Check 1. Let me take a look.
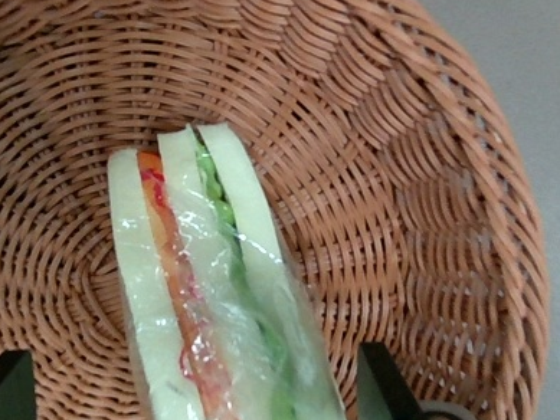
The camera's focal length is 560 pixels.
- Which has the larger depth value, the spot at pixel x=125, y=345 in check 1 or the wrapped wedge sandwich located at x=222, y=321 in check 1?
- The spot at pixel x=125, y=345 in check 1.
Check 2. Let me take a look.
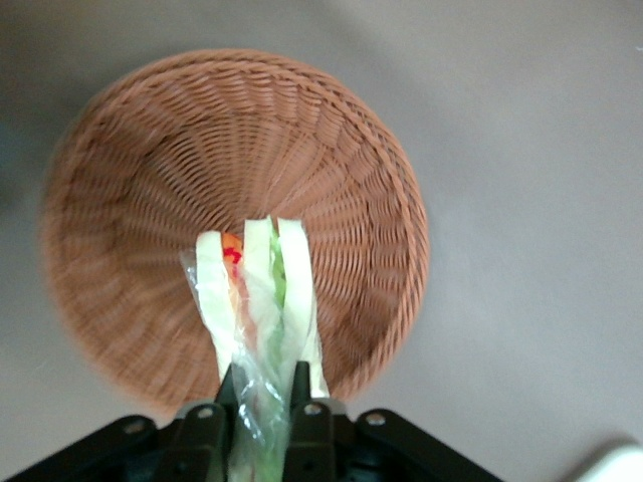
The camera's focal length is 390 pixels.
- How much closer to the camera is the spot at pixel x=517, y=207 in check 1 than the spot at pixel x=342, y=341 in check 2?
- 15 cm.
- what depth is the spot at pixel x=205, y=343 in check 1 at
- 16 cm.
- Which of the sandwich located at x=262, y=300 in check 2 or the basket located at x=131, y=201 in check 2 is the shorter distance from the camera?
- The sandwich.
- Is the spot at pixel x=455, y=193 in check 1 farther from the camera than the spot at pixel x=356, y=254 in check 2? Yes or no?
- No.
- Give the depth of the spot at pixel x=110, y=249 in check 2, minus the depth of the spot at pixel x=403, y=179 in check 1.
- 11 cm.
